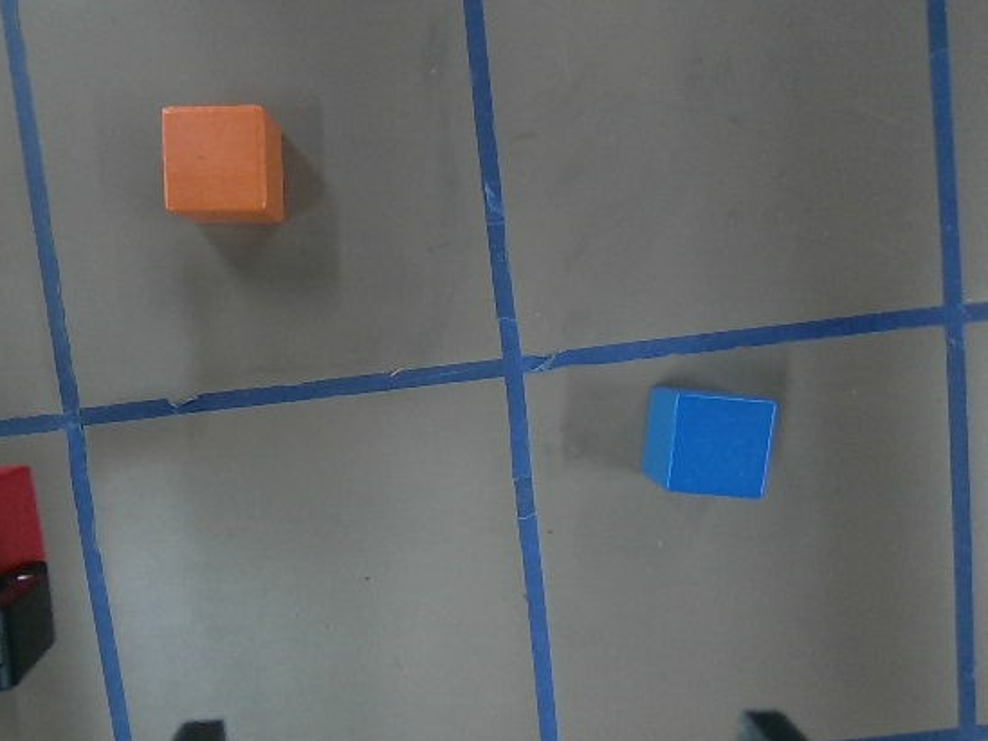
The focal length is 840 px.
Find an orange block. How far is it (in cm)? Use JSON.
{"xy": [220, 148], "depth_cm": 39.8}
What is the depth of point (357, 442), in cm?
46.3
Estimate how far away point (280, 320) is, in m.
0.456
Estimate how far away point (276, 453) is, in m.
0.465
